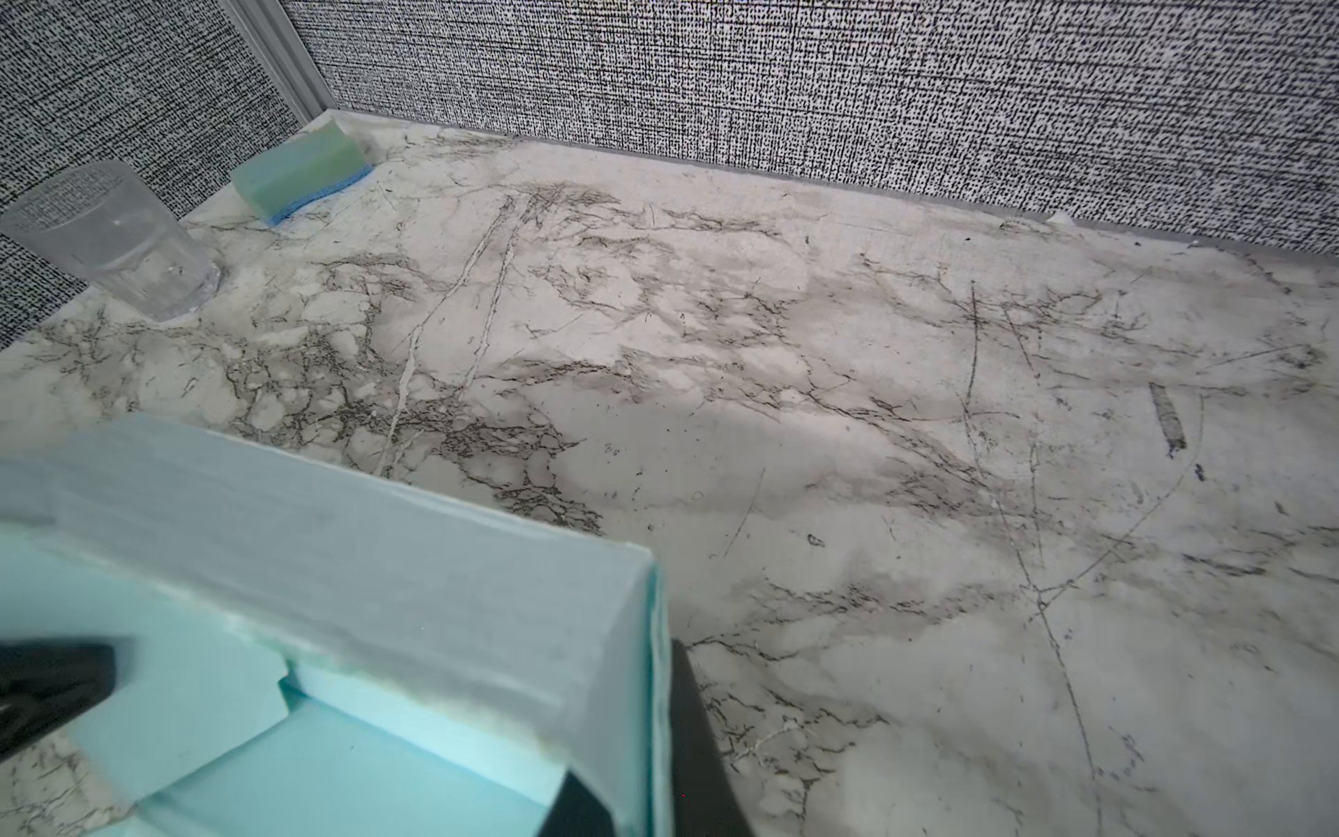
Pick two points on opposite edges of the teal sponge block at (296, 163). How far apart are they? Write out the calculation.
True span ≈ 6.2 cm
Edges: (285, 142), (315, 199)
Span in the image = √((315 - 285)² + (199 - 142)²) = 64 px
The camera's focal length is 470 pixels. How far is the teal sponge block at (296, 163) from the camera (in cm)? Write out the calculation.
Distance = focal length · true span / span in the image = 470 · 6.2 / 64 = 45.5 cm
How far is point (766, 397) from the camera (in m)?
0.29
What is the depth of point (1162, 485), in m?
0.24
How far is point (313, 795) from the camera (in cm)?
15.1
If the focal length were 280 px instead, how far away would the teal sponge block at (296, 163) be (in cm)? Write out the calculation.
Distance = focal length · true span / span in the image = 280 · 6.2 / 64 = 27.1 cm
